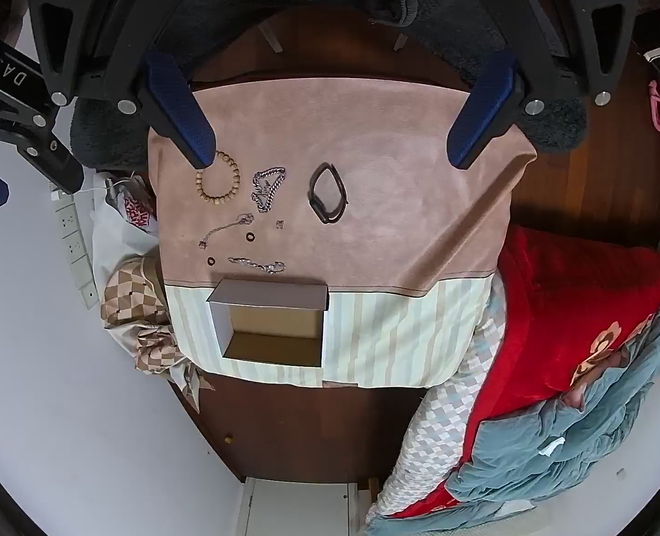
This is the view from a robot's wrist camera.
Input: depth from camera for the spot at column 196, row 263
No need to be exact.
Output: Close to 44 centimetres.
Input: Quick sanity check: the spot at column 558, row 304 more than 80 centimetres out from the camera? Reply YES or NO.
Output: NO
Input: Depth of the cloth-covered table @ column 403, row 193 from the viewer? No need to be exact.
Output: 38 centimetres from the camera.
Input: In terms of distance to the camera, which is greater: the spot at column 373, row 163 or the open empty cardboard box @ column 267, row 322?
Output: It's the open empty cardboard box @ column 267, row 322.
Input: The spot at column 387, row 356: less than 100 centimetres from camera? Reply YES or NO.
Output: YES
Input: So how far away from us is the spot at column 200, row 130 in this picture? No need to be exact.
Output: The camera is 9 centimetres from the spot at column 200, row 130.
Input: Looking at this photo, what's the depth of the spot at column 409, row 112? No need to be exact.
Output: 33 centimetres.
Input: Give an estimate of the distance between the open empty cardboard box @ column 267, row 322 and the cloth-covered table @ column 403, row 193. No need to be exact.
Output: approx 31 centimetres
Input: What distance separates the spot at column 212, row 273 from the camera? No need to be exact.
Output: 45 centimetres, roughly.
